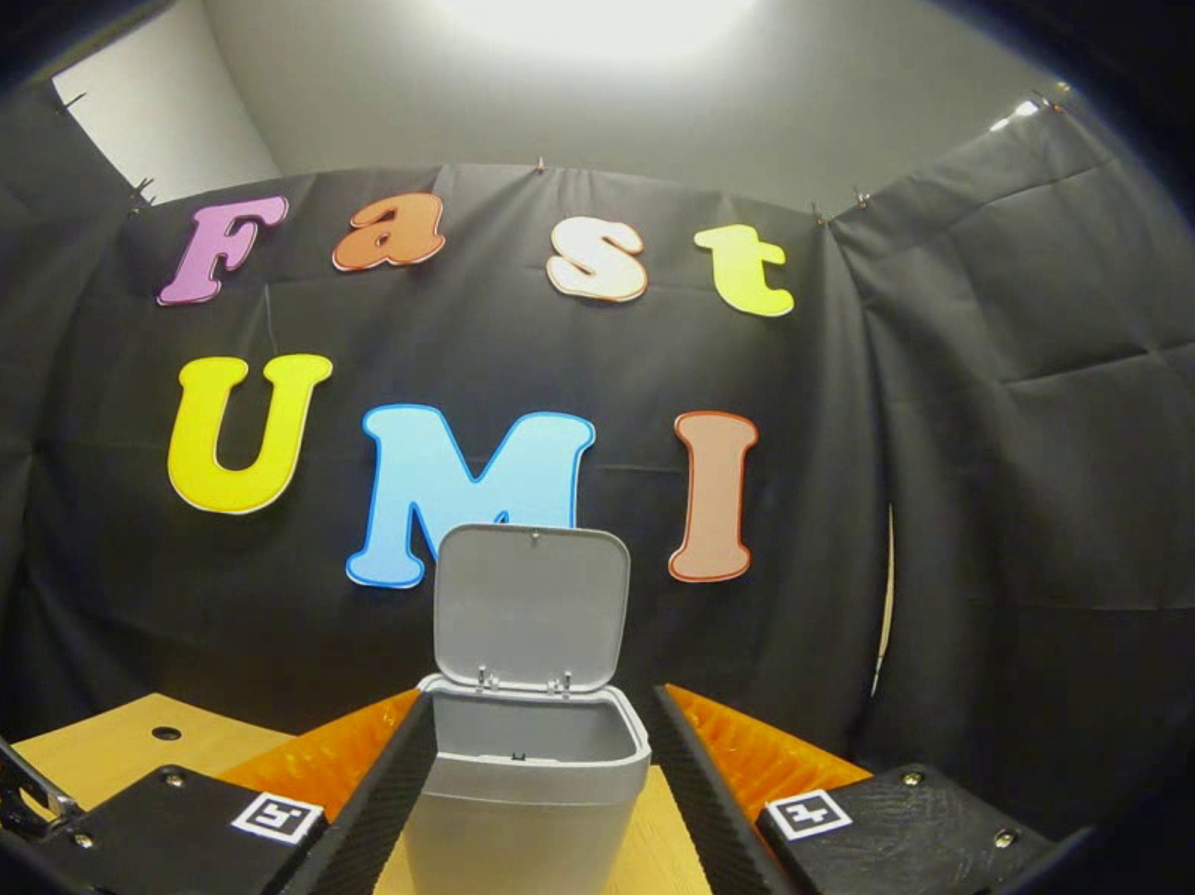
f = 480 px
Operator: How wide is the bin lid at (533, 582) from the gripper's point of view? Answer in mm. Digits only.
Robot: 189
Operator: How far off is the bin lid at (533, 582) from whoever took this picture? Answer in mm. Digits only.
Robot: 450
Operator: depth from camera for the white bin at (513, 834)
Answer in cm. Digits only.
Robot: 25.2
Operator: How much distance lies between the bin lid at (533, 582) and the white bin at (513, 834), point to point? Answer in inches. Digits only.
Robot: 10.4
